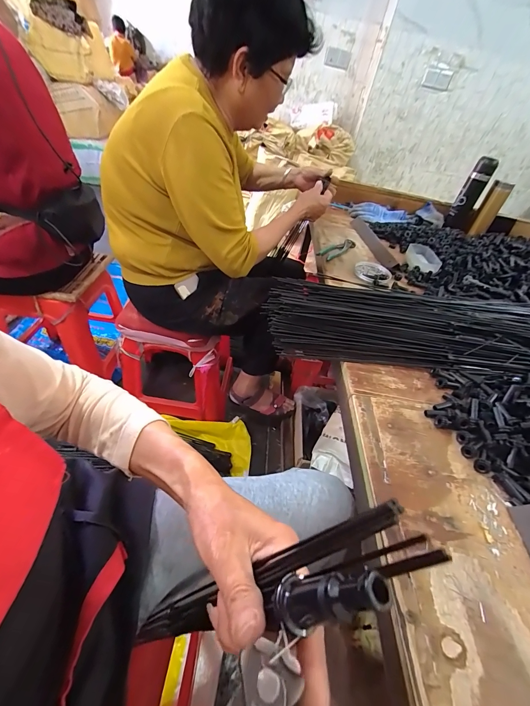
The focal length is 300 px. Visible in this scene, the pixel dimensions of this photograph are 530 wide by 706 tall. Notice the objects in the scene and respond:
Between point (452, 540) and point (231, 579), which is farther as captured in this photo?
point (452, 540)

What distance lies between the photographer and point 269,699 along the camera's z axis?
0.460 ft

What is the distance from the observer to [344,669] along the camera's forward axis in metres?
0.78

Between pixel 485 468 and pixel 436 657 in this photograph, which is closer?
pixel 436 657

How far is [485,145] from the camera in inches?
83.71

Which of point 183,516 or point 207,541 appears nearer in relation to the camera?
point 207,541

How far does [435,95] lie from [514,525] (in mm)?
2764

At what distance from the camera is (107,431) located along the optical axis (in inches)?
12.74

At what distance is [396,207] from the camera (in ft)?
3.51

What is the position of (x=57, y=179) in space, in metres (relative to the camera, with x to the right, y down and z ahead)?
(-0.524, -0.439, 0.768)

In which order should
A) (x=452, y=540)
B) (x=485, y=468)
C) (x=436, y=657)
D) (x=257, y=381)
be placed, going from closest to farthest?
(x=436, y=657)
(x=452, y=540)
(x=485, y=468)
(x=257, y=381)

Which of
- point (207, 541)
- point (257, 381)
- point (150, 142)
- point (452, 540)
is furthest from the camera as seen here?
point (257, 381)

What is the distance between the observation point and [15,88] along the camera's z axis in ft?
2.14

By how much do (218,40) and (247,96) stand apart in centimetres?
9.5

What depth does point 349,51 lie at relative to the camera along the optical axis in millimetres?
1947

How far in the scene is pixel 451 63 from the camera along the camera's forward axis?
1962 mm

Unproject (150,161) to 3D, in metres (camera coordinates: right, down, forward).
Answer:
(-0.228, -0.381, 0.604)

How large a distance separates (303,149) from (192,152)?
1636mm

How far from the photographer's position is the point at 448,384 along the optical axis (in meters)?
0.50

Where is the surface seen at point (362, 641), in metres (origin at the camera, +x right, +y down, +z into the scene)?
(0.257, 0.758, 0.800)

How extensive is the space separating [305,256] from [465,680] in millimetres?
1166

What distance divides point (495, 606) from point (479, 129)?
272.6cm

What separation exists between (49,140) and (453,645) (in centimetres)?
110.9
